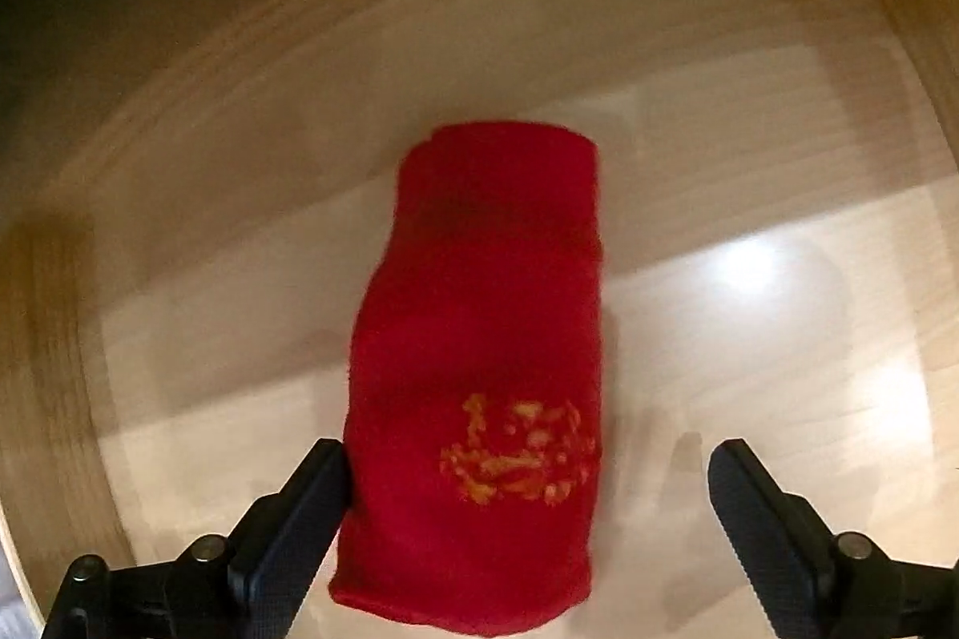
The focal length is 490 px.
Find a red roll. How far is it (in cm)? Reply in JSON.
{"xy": [474, 407], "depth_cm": 10.0}
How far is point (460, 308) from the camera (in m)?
0.108
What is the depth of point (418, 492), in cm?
9.7
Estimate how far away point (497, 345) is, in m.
0.106
